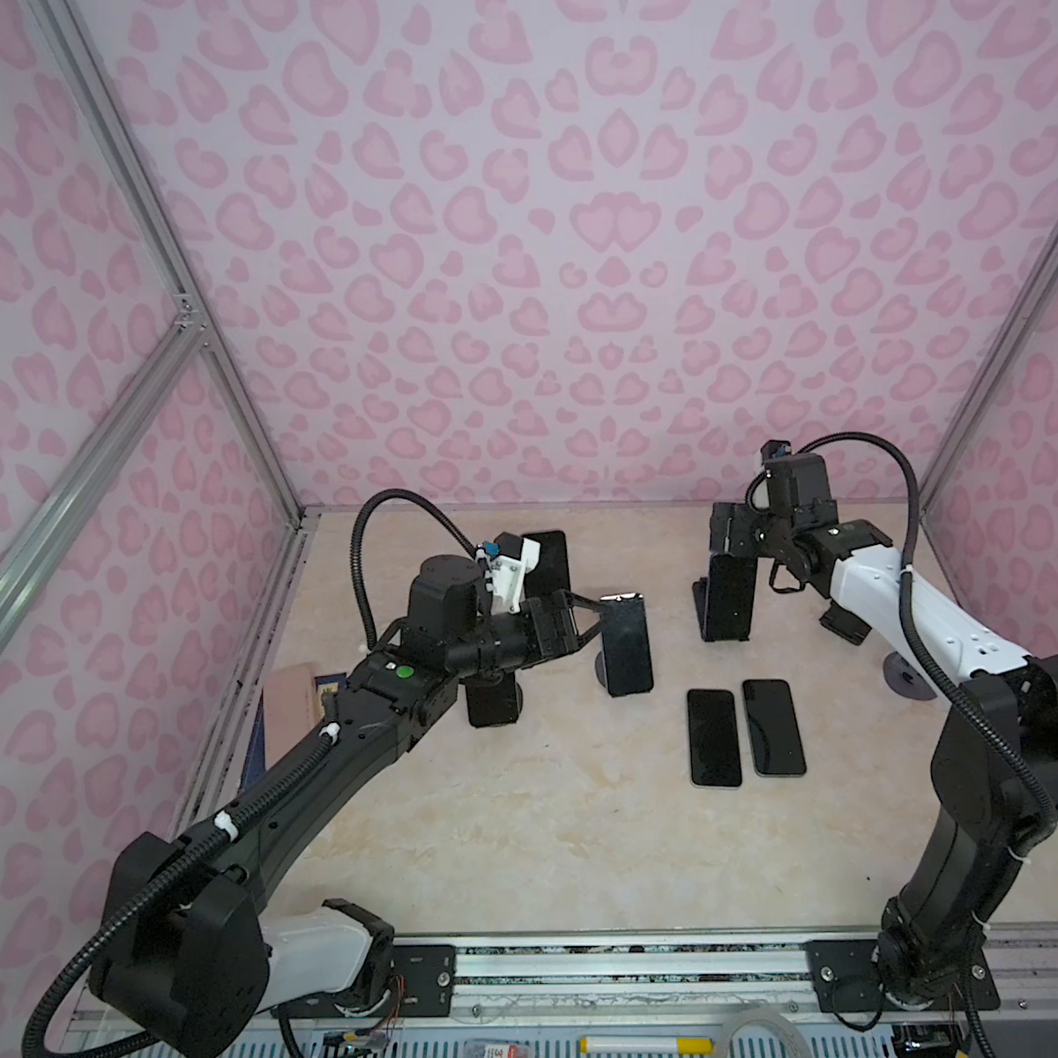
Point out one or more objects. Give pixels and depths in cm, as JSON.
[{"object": "left diagonal aluminium strut", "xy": [194, 326], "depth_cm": 91.3}]
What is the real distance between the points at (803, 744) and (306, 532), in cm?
92.6
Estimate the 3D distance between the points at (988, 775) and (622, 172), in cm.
78.5
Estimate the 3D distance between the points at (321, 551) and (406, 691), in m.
0.686
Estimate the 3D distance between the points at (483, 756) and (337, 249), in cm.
72.6
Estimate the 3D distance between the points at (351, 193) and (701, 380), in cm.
57.1
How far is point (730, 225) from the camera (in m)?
0.894
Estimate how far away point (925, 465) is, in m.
1.209
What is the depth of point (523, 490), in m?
1.244
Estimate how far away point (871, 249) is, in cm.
91.8
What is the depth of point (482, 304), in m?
0.971
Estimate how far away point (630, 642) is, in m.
0.959
